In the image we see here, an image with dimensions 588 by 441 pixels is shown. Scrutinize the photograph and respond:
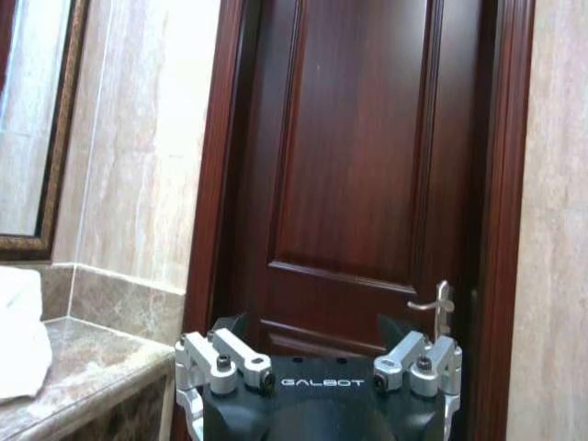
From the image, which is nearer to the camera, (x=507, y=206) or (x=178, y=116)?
(x=507, y=206)

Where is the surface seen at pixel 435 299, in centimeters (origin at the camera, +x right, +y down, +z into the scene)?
(35.9, 15.3, 78.9)

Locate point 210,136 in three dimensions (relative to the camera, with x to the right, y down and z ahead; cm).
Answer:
(-23.6, -17.2, 81.0)

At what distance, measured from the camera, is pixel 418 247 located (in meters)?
0.806

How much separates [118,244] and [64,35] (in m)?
0.438

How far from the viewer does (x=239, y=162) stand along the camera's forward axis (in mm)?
869

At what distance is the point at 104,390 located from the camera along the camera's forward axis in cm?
55.7

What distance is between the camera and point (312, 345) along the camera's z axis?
2.697 ft

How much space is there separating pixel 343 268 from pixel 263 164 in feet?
1.067

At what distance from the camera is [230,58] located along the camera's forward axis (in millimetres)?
821

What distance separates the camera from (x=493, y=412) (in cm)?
64.7

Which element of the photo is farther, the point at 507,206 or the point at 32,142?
the point at 32,142

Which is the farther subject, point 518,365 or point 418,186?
point 418,186

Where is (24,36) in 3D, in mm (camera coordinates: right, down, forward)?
(-864, -436, 949)

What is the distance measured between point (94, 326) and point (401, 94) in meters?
0.971

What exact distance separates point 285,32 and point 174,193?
0.490 m

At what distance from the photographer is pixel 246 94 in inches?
34.67

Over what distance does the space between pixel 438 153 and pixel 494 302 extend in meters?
0.317

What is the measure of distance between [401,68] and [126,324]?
0.925 metres

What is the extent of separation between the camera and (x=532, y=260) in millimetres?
681

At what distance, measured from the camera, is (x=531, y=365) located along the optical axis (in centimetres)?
66.3
